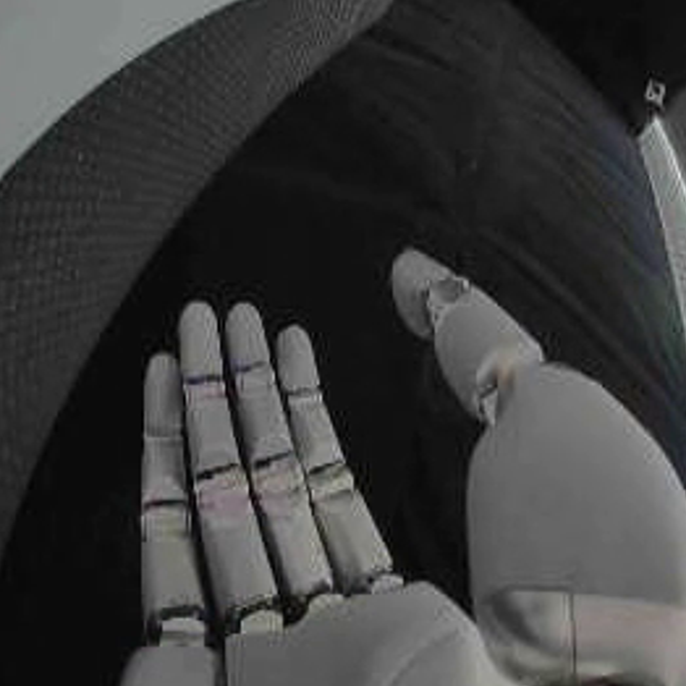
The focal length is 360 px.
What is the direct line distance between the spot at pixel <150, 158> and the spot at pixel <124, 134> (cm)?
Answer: 4.2 cm.
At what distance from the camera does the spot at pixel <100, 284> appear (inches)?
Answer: 9.5 in.
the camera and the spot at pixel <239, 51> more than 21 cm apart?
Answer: Yes.
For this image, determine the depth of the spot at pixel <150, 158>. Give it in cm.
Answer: 23.7 cm.
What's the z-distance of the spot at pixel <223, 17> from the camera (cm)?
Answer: 22.5 cm.
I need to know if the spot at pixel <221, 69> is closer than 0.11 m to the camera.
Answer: No.
